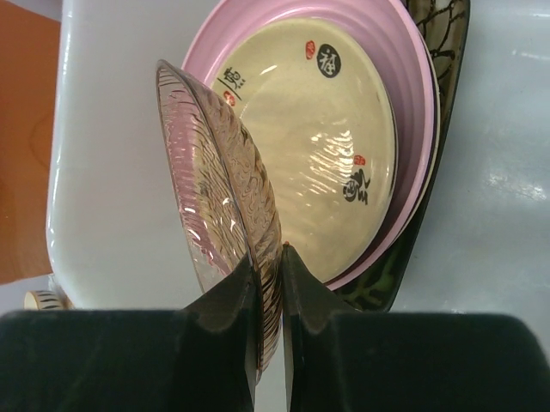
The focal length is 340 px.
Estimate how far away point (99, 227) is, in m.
0.310
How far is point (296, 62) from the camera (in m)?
0.188
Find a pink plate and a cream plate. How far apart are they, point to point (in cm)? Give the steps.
Pink plate: pixel (381, 25), depth: about 15.8 cm
Cream plate: pixel (304, 87), depth: about 18.7 cm
Offset across the image: about 3.9 cm
Depth offset = 18.7 - 15.8 = 2.9 cm
Distance = sqrt(offset across the image^2 + depth offset^2) = sqrt(3.9^2 + 2.9^2) = 4.9 cm
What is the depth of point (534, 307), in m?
0.176
